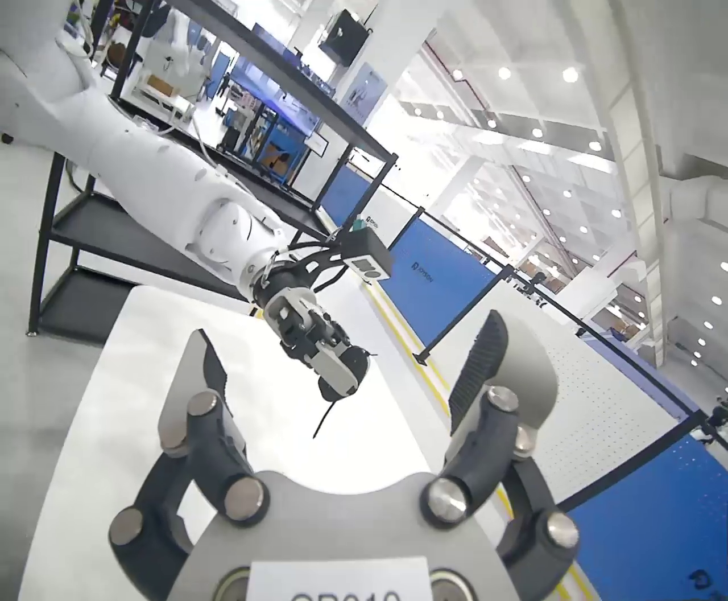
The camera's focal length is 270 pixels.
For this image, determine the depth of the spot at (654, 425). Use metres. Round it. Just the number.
1.1
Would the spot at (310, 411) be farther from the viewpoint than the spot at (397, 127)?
no
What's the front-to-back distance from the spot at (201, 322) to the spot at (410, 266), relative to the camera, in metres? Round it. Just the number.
1.7
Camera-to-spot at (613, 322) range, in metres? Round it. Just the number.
4.9
